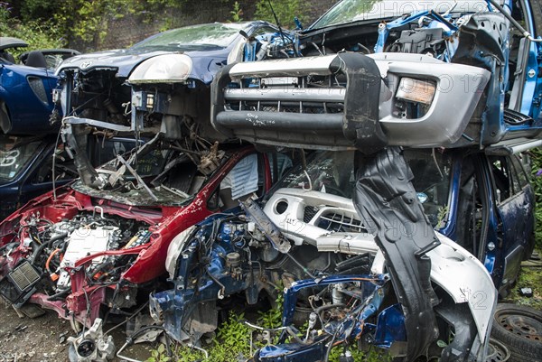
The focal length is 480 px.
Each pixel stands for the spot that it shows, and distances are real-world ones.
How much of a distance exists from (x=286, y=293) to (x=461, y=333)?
41.7 inches

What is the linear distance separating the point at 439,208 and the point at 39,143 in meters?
4.49

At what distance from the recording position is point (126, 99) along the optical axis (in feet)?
16.8

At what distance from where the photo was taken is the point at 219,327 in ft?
13.1

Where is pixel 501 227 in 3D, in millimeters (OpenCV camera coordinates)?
(1760, 351, 3639)

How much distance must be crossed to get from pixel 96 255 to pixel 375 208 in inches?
85.3

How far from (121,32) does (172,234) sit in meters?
9.61

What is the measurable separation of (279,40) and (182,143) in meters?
1.39

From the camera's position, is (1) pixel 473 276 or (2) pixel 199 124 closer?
(1) pixel 473 276

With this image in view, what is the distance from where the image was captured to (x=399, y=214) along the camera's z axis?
2.75 meters

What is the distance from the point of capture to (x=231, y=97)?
3443 mm

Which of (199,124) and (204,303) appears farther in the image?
(199,124)

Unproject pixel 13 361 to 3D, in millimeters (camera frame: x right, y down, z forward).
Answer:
(-1975, 1383, 3654)

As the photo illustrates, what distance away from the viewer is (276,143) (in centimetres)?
329

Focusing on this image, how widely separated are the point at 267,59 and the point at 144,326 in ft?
8.71

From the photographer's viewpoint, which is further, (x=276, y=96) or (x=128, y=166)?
(x=128, y=166)

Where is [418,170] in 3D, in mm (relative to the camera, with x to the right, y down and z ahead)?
(1053, -77, 3404)

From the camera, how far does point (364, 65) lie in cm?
276

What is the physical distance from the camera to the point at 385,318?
272cm

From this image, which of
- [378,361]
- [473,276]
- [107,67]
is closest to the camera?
[473,276]

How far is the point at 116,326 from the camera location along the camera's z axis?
3.97 metres

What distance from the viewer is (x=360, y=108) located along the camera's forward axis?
2.71 metres

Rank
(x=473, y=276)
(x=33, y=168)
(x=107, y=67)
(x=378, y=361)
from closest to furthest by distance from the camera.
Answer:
(x=473, y=276) < (x=378, y=361) < (x=107, y=67) < (x=33, y=168)
